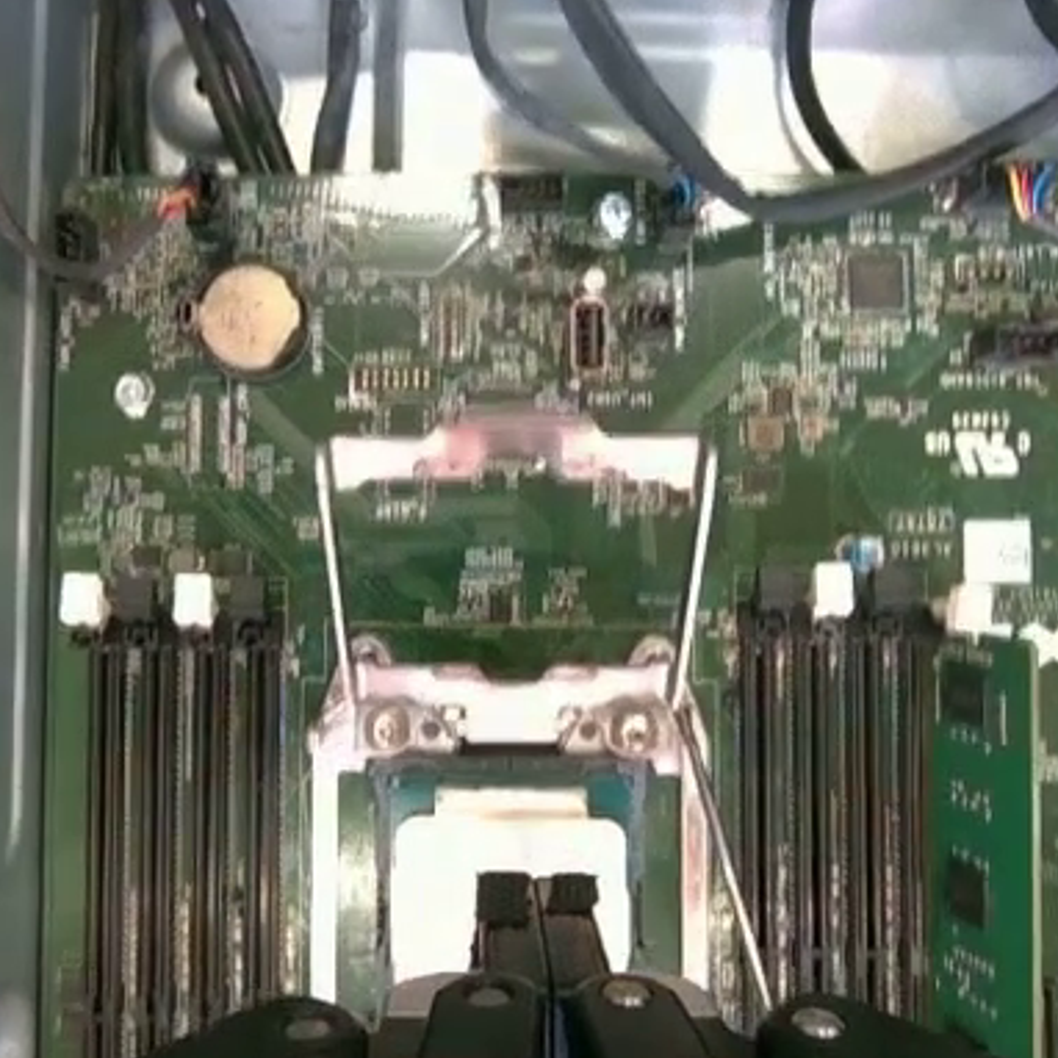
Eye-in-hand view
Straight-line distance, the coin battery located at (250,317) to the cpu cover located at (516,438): 5.6 centimeters.
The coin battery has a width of 2.3 centimeters.
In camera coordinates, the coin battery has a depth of 21.1 centimeters.
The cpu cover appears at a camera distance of 21.2 centimeters.
